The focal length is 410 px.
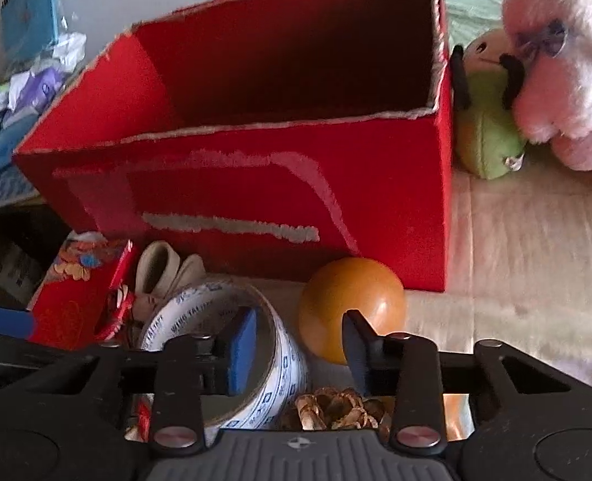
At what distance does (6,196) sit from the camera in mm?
528

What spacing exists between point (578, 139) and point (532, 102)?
36 millimetres

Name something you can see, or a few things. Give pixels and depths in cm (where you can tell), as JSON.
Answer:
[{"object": "orange gourd", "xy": [352, 305]}, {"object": "tape roll", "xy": [266, 377], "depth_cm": 17.1}, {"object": "bedsheet", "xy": [549, 255], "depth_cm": 22.1}]

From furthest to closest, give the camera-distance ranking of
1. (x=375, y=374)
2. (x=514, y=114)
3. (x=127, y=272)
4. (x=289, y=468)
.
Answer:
1. (x=127, y=272)
2. (x=514, y=114)
3. (x=375, y=374)
4. (x=289, y=468)

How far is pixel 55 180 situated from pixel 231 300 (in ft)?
0.502

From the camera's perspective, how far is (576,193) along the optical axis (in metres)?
0.238

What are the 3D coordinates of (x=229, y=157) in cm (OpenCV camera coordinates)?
(-3.0, -3.7, 18.3)

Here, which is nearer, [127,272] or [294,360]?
[294,360]

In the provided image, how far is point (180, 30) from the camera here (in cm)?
33.2

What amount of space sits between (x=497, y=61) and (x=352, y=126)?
16.4cm

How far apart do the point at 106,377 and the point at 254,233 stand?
0.160 metres

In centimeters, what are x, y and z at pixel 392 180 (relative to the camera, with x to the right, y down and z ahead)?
(4.1, -2.5, 17.0)

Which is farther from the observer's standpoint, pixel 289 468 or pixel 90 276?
pixel 90 276

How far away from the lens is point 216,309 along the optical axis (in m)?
0.219

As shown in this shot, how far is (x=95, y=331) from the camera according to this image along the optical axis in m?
0.233

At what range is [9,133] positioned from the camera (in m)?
0.616

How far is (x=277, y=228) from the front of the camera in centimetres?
22.0

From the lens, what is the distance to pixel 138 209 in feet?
0.802
